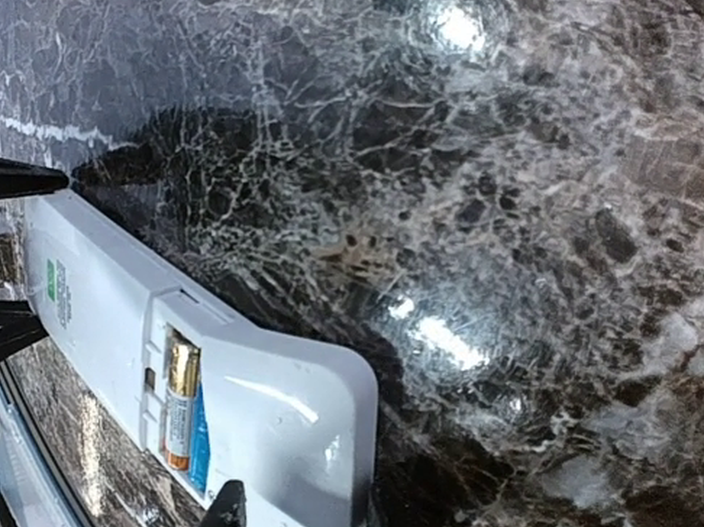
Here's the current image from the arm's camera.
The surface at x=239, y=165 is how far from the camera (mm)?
About 107 mm.
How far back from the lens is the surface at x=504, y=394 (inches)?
About 3.0 in.
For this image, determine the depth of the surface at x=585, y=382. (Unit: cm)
About 6.8 cm.
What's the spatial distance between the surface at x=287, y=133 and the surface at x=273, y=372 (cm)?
About 4.7 cm.
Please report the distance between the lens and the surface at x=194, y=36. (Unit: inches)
About 4.3 in.
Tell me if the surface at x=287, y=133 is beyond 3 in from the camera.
Yes.
